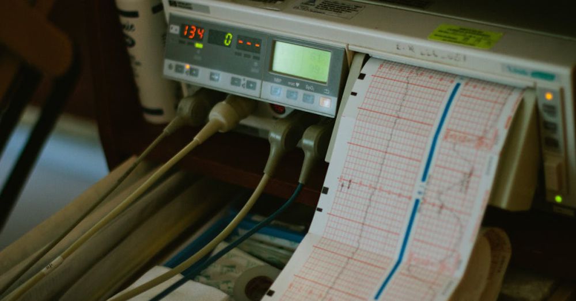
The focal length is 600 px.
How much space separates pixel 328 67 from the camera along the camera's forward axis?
765mm

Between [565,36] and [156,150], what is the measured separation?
0.60 meters

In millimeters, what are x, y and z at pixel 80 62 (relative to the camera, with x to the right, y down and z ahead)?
(-152, -64, 437)

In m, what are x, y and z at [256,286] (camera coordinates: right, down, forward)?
(-0.04, 0.19, 0.83)

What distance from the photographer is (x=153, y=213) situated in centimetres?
89

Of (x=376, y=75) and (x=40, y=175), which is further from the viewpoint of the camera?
(x=40, y=175)

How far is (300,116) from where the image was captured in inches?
32.8

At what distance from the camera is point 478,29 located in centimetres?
73

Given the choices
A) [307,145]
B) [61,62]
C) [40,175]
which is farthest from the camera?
[40,175]

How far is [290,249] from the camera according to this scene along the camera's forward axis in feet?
2.95

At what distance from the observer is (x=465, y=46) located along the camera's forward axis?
0.68 metres

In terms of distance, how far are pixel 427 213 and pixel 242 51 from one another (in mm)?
335

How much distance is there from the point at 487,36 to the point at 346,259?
0.31 meters

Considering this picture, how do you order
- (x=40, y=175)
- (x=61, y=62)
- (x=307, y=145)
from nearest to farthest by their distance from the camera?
(x=61, y=62) → (x=307, y=145) → (x=40, y=175)

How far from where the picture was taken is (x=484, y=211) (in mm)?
653

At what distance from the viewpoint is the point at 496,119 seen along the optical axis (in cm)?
67

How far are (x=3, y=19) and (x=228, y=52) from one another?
0.48m

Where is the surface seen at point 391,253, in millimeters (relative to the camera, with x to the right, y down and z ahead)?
(120, 119, 689)

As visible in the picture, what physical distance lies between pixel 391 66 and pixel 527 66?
0.16 metres

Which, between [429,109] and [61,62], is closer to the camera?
[61,62]

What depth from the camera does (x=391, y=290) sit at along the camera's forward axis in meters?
0.66

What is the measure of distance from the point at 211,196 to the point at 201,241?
107 millimetres

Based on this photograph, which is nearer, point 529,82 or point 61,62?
point 61,62
